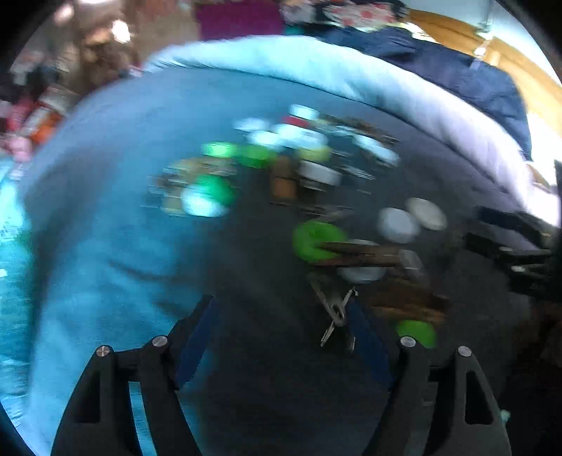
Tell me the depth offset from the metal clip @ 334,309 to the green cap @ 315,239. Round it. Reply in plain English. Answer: The camera's distance to the green cap @ 315,239 is greater than its distance to the metal clip @ 334,309 by 1 inch.
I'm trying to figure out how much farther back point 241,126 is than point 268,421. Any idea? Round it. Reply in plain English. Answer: Along the optical axis, point 241,126 is offset behind point 268,421 by 6 inches.
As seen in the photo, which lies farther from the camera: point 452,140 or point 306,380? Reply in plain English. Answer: Comparing point 452,140 with point 306,380, the object at greater depth is point 452,140.
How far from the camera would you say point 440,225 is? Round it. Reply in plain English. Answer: The distance between the lens and point 440,225 is 7 inches.
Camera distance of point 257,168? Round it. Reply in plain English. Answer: As far as I can tell, point 257,168 is 8 inches from the camera.
